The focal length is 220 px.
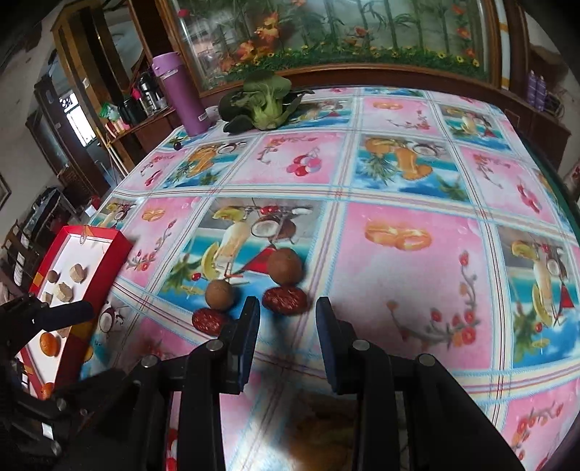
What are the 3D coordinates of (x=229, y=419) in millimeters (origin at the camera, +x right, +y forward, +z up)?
(-35, 102, -106)

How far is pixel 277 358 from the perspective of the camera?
12.4 centimetres

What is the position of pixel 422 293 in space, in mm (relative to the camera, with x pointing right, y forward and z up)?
(89, 126, -32)

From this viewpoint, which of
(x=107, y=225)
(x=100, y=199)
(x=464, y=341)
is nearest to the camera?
(x=464, y=341)

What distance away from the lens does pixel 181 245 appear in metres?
0.208

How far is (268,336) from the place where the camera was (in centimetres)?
13.4

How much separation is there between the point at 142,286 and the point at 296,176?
0.645ft

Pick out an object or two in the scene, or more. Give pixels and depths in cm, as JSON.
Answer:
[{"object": "red box", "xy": [112, 265], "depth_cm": 20.0}]

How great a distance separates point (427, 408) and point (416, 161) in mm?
243

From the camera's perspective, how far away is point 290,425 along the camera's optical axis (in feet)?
0.314

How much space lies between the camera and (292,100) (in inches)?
12.54

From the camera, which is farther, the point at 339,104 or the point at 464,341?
the point at 339,104

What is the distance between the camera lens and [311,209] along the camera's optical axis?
19.4cm

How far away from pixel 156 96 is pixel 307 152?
1.752m

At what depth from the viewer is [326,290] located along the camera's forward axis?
0.476 feet

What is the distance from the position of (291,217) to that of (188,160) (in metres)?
0.263

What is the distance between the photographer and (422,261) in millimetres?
139

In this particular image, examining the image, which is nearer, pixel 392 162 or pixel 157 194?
pixel 392 162
